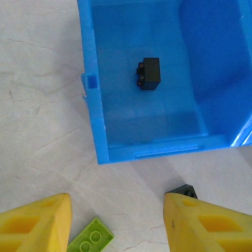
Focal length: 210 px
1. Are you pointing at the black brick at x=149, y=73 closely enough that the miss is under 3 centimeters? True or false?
False.
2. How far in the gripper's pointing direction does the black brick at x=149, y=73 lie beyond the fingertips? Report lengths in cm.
18.5 centimeters.
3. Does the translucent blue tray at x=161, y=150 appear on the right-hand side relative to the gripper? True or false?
True.
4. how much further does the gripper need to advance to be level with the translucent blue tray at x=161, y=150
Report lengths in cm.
11.4 centimeters.
